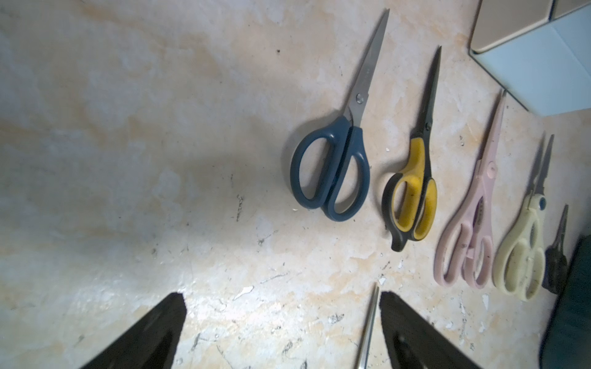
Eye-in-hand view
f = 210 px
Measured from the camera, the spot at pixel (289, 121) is 14.8 centimeters away.
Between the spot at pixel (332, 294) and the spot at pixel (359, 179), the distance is 8.9 centimeters.
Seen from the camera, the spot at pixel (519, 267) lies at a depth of 23.7 centimeters.
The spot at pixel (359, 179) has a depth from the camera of 16.8 centimeters.
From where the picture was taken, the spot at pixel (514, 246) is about 23.3 centimeters away.
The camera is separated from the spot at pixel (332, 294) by 16.5 centimeters.
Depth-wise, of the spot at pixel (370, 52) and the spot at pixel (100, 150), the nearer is the spot at pixel (100, 150).
